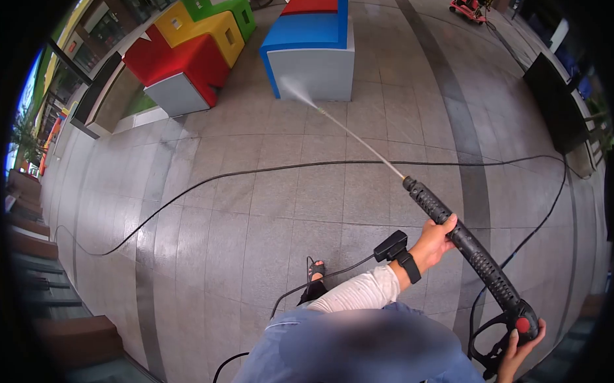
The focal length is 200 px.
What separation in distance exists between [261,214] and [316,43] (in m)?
1.16

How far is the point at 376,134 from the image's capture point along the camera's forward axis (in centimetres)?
138.5

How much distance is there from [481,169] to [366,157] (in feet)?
3.61

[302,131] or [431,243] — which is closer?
[431,243]

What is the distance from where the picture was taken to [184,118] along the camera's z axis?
170.3cm

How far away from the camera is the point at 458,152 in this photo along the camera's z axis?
4.262ft

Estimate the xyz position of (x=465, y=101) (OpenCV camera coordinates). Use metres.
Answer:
(1.606, -0.942, 1.434)

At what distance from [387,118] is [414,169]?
0.46 metres

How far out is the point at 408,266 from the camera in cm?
29.5

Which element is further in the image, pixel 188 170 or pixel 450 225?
pixel 188 170

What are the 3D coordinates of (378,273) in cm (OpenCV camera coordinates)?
(11.8, 13.6, 30.2)

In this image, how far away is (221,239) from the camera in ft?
4.29

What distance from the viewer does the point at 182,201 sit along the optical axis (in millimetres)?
1446

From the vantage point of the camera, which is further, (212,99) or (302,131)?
(212,99)

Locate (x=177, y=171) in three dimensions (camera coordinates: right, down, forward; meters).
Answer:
(-1.181, -0.187, 1.554)

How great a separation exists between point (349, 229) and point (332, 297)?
956mm

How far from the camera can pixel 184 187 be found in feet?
4.81

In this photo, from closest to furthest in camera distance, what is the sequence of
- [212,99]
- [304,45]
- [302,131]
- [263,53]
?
[304,45] → [263,53] → [302,131] → [212,99]

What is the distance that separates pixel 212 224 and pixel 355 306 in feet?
4.32

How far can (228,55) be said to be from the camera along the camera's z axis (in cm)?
165.8

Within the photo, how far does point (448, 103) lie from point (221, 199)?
2200 mm

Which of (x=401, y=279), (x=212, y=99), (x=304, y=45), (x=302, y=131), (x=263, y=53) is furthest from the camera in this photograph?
(x=212, y=99)

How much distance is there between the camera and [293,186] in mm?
1343
